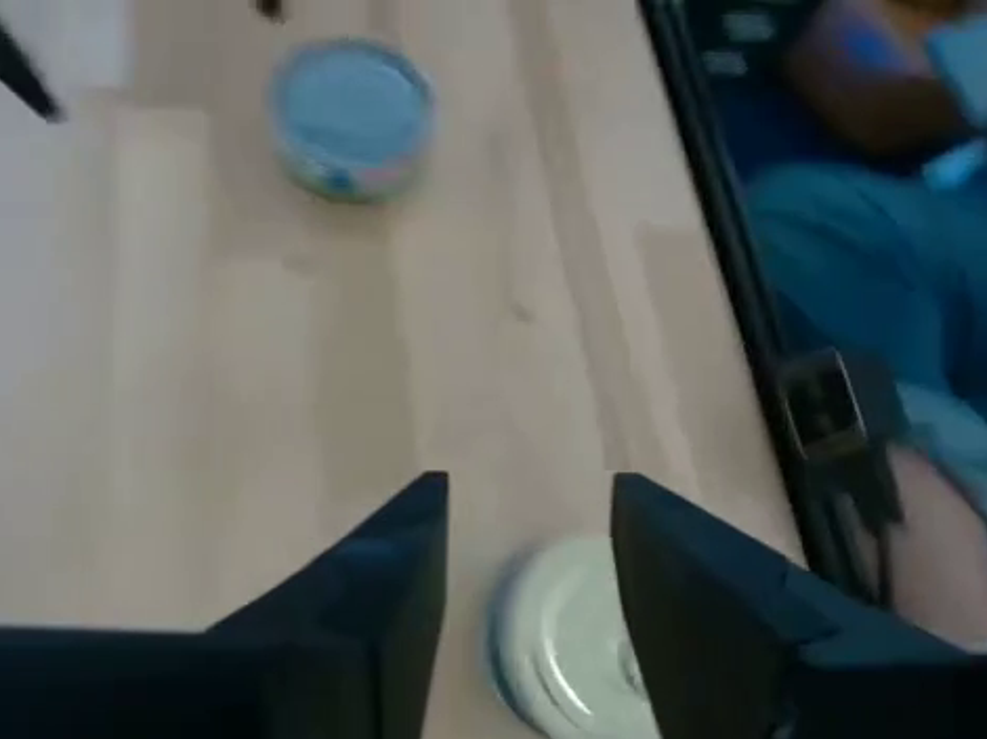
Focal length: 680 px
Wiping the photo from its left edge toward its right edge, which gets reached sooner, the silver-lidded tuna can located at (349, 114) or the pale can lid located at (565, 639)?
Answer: The silver-lidded tuna can.
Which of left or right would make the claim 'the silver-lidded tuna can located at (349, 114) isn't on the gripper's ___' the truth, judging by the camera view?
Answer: Right.
